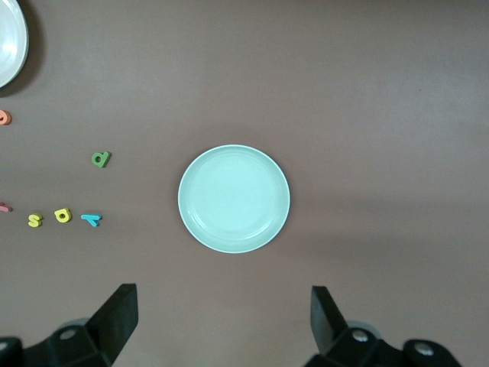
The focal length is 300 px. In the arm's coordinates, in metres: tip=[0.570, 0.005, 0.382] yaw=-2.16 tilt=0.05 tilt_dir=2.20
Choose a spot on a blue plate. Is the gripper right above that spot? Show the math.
Blue plate: pixel (233, 191)
Where the gripper would land: (242, 182)
Gap right in the picture ~ -0.017 m
Gap up in the picture ~ -0.016 m
Picture right, in the arm's axes = (cos(yaw), sin(yaw)) = (cos(-2.16), sin(-2.16)) = (-0.556, -0.831)
Picture up, in the arm's axes = (-sin(yaw), cos(yaw)) = (0.831, -0.556)
Move = gap right * picture right + gap up * picture up = -0.017 * (-0.556, -0.831) + (-0.016) * (0.831, -0.556) = (-0.004, 0.023) m
New position = tip + move = (0.570, 0.005) + (-0.004, 0.023) = (0.566, 0.028) m
Distance to move = sqrt((-0.004)**2 + 0.023**2) = 0.023 m
Lined up (within 0.02 m)? 0.023 >= 0.02, so no
